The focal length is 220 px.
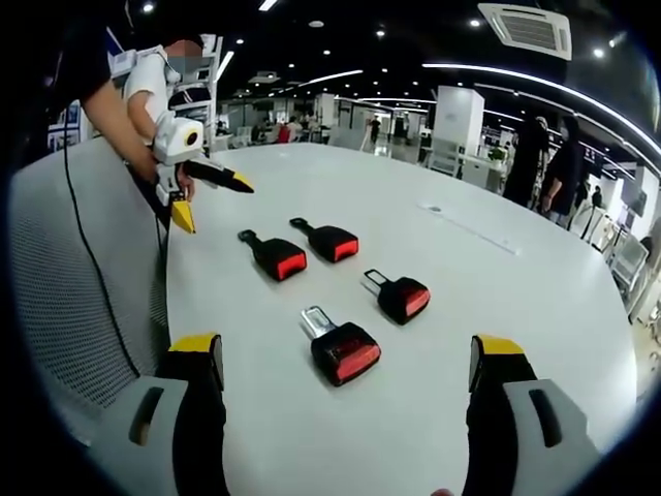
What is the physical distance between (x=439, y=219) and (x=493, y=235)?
17.3 centimetres

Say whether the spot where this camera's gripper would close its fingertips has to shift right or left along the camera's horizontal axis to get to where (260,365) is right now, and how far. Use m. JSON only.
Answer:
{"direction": "left", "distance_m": 0.077}

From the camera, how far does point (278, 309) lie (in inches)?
9.74

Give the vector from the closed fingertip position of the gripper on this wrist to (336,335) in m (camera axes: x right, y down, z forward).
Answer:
(-0.004, 0.018, 0.062)

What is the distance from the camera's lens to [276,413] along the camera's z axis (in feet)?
0.459

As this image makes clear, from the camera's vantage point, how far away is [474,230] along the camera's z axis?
509mm

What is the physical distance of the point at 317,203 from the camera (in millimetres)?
564

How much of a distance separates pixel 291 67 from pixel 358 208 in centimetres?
616.2

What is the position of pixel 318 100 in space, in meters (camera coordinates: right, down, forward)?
(-0.488, -4.089, 5.123)

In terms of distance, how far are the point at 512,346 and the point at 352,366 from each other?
12.9 centimetres

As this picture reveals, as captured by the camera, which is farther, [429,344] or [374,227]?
[374,227]

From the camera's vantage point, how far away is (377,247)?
0.391 meters

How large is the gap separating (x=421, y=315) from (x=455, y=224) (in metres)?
0.389

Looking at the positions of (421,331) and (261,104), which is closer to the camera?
(421,331)

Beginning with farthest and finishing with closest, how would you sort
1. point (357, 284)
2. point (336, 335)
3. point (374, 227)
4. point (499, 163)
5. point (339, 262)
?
point (499, 163), point (374, 227), point (339, 262), point (357, 284), point (336, 335)

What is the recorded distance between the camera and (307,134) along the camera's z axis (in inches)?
175.31

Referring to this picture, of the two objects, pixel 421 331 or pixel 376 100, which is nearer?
pixel 421 331

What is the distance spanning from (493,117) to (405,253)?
5.917 m

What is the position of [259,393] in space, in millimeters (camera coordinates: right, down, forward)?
(-68, 129, 155)

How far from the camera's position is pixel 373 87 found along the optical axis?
195.62 inches

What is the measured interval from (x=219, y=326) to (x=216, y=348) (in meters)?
0.149

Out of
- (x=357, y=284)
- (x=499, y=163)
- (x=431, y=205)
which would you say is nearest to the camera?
(x=357, y=284)

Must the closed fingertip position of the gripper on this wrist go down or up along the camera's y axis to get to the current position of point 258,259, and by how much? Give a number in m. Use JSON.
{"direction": "up", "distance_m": 0.044}

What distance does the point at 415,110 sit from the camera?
4813mm

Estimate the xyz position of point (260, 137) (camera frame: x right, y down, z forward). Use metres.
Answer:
(-1.734, -2.519, 4.394)

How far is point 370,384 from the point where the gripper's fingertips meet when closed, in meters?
0.085

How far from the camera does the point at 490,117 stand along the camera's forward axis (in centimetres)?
368.5
